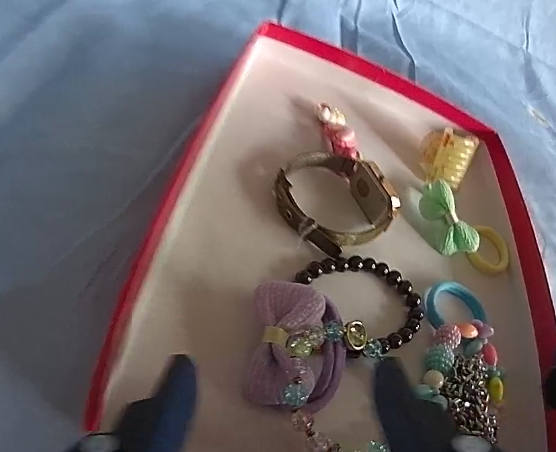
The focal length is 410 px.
The straight-line distance between the shallow red-rimmed white box located at x=197, y=195 and the blue flowered bedsheet located at x=35, y=20 is 9.9 inches.
The straight-line distance between the point at x=405, y=215 and the lilac fabric bow located at x=288, y=305 is 4.6 inches.
The straight-line distance between the point at x=418, y=411 and the point at x=38, y=221 is 7.0 inches.
